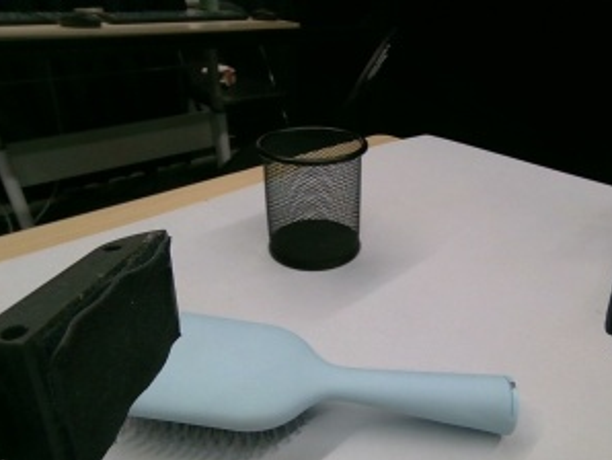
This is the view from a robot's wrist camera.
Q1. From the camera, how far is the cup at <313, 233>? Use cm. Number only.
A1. 36.2

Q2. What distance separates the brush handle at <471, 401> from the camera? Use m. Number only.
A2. 0.230

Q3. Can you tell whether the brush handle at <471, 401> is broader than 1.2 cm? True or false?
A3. true

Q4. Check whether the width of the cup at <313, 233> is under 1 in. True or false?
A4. false

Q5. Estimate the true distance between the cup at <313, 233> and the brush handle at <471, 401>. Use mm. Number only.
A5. 187

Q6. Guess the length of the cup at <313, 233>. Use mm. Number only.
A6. 126

